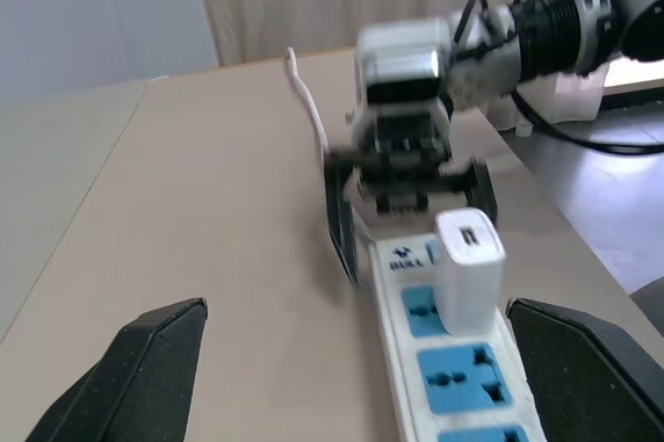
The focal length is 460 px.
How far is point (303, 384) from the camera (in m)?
0.254
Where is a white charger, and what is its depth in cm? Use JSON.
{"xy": [470, 258], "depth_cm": 19.7}
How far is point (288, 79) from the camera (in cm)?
60.9
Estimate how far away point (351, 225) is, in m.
0.290
